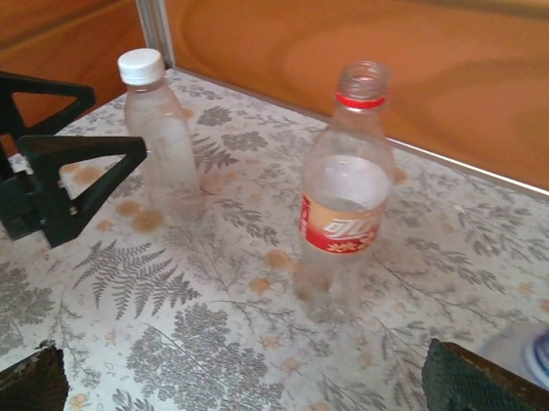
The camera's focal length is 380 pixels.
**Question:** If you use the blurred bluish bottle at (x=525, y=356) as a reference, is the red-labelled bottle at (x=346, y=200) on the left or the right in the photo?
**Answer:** left

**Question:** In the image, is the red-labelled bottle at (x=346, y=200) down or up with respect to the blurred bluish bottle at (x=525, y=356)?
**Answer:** up

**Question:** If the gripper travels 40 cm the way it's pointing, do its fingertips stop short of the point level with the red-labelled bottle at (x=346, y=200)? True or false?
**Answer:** false

